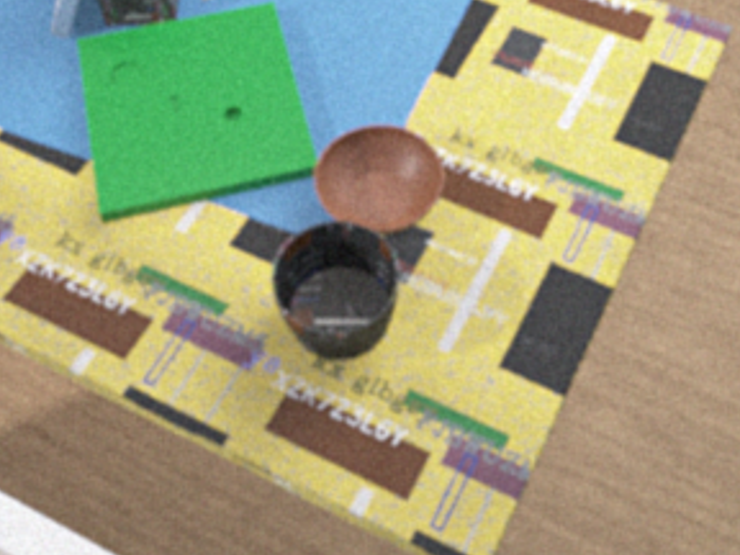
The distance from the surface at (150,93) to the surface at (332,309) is 30 centimeters.
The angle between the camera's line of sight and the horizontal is 60 deg.
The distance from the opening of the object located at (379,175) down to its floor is 3 centimeters.
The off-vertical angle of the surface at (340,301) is 90 deg.
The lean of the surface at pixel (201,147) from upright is 90 deg.
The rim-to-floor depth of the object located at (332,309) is 6 centimeters.
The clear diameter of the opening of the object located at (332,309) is 10 centimeters.
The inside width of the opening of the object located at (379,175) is 11 centimeters.
